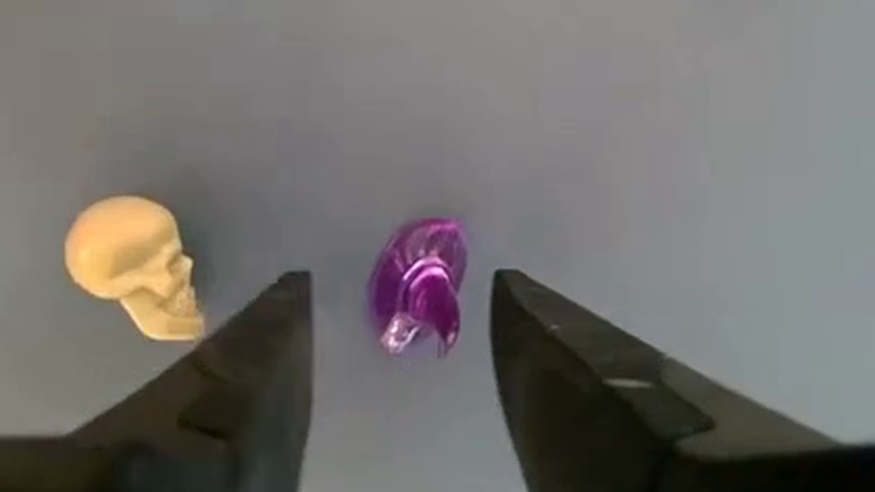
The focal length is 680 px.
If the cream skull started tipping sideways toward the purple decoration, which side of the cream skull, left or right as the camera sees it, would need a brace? right
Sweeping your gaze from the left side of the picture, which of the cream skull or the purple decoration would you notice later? the purple decoration
